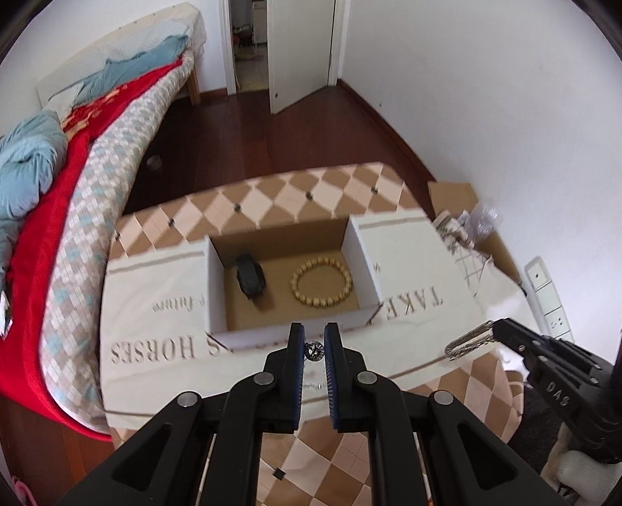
Locate any box with one point. -> (245, 338)
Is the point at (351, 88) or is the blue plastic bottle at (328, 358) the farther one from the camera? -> No blue plastic bottle in this image.
